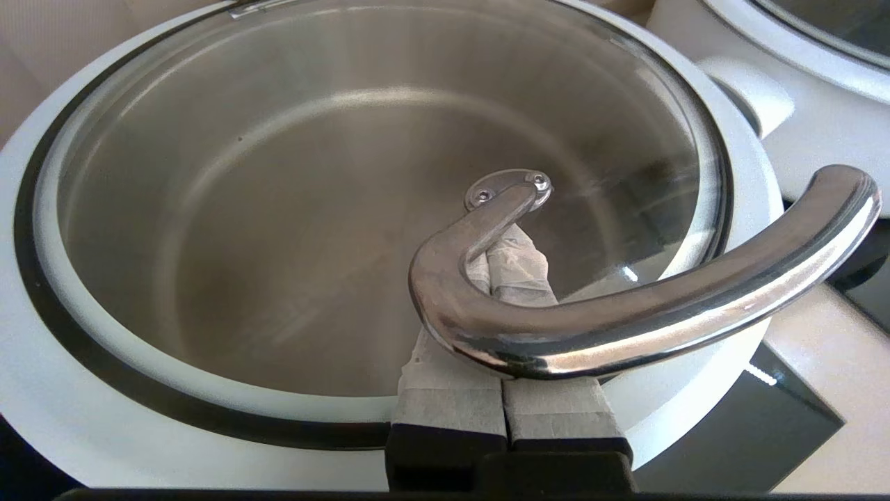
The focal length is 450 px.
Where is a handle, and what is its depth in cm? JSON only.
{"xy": [755, 92], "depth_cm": 30.8}
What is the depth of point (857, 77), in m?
0.29
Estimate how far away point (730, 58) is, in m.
0.33
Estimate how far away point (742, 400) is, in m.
0.30
